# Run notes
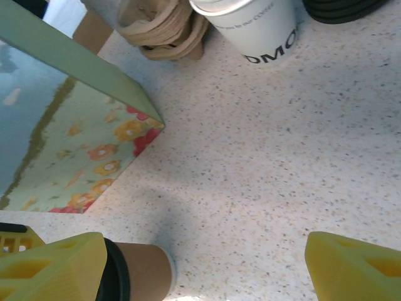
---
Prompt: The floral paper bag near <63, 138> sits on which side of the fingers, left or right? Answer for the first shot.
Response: left

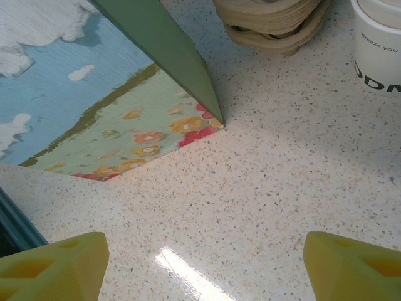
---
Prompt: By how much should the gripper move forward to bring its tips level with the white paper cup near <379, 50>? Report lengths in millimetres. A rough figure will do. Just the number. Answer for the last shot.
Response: 120

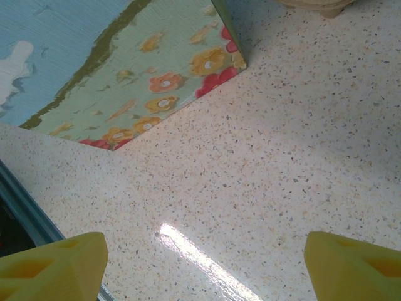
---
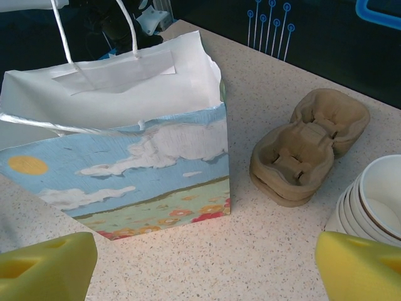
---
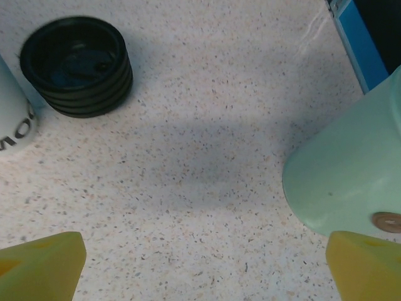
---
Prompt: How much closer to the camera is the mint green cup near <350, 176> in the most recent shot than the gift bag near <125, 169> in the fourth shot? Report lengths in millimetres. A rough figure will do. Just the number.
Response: 69

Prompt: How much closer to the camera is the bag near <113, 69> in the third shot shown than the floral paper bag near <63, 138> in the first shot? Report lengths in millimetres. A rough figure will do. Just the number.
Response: 70

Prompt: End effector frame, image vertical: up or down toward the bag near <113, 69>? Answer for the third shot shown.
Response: up

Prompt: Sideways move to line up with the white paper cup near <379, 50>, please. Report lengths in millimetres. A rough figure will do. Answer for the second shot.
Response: right: 125

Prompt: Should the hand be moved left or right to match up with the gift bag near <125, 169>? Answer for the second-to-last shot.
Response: left

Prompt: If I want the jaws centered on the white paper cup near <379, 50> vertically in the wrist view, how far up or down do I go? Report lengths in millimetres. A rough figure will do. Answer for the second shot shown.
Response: up: 61

